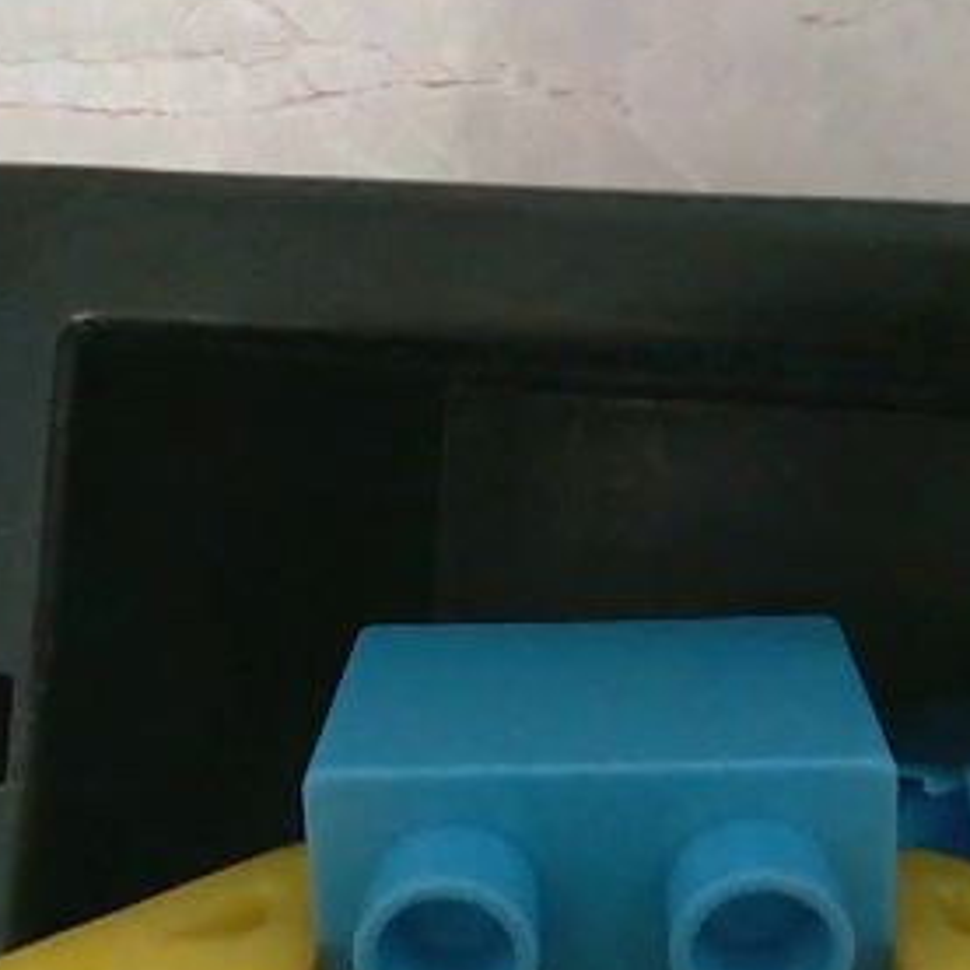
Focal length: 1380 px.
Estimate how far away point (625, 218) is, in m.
0.077
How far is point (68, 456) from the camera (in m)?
0.084
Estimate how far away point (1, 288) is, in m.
0.084
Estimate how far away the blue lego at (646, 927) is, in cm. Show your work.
Real size ~ 3.2 cm
Edge pixels: (316, 927), (894, 927)
Apparent size = 894 - 316 = 578 px
Distance from the camera = focal length * real size / apparent size = 1380 * 3.2 / 578 = 7.6 cm
